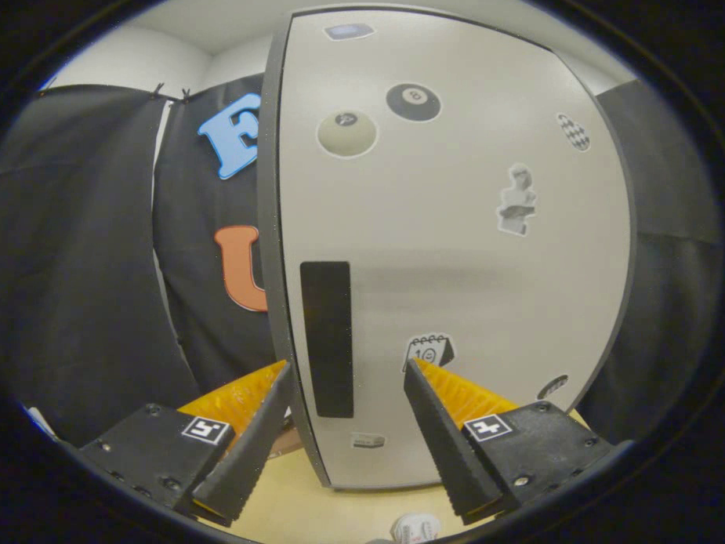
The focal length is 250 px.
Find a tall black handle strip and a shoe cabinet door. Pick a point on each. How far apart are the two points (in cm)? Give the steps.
Tall black handle strip: pixel (328, 338), depth ≈ 20.4 cm
Shoe cabinet door: pixel (460, 277), depth ≈ 17.9 cm
Offset across the image ≈ 11.8 cm
Depth offset = 20.4 - 17.9 = 2.5 cm
Total distance = √(offset across the image² + depth offset²) = √(11.8² + 2.5²) = 12.1 cm
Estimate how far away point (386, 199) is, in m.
0.18
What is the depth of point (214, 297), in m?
0.78
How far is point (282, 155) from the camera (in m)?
0.18
